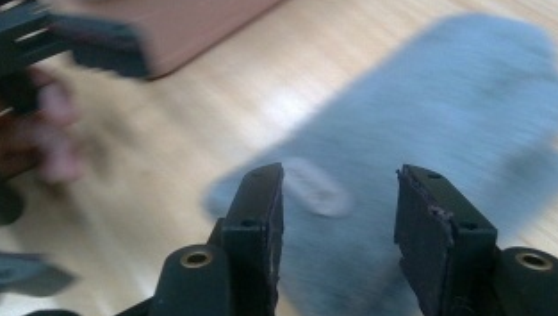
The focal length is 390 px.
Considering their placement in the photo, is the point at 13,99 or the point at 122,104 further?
the point at 122,104

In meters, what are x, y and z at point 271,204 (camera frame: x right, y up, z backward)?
(-0.001, -0.010, -0.083)

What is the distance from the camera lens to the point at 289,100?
0.265 m

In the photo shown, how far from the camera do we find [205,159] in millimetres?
244

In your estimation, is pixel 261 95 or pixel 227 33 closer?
pixel 261 95

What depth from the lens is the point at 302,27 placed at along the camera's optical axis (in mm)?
300

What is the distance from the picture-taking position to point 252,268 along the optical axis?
7.5cm

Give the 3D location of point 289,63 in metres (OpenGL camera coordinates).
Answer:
(0.008, 0.067, -0.282)

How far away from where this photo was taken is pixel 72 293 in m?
0.206

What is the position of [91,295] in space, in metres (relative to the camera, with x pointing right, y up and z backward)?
(-0.098, -0.072, -0.205)

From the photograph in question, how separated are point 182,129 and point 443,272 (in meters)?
0.210

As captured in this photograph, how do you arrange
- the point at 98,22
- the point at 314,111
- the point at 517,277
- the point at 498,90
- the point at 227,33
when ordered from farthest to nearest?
the point at 227,33 → the point at 314,111 → the point at 498,90 → the point at 98,22 → the point at 517,277

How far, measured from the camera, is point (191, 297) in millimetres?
60

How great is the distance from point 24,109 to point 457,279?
202 mm

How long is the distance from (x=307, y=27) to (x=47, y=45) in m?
0.182

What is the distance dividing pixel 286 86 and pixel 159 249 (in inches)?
5.28

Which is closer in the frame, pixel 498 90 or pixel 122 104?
pixel 498 90

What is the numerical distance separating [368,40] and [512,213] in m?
0.160

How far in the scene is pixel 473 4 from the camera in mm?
306

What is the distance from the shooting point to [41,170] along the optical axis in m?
0.246

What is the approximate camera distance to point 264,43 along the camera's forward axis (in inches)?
11.52

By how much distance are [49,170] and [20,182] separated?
45 mm

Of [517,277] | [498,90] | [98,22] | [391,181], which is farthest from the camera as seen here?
[498,90]
